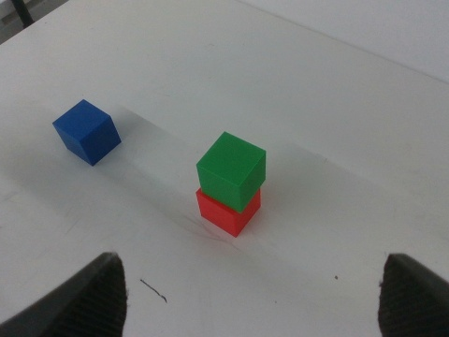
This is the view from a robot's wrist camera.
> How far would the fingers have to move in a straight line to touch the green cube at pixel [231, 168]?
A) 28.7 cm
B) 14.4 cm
A
